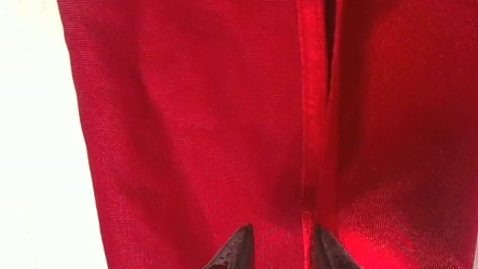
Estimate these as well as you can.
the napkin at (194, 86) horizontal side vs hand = left
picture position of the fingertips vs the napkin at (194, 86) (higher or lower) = lower
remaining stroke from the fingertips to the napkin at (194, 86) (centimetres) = 4.2
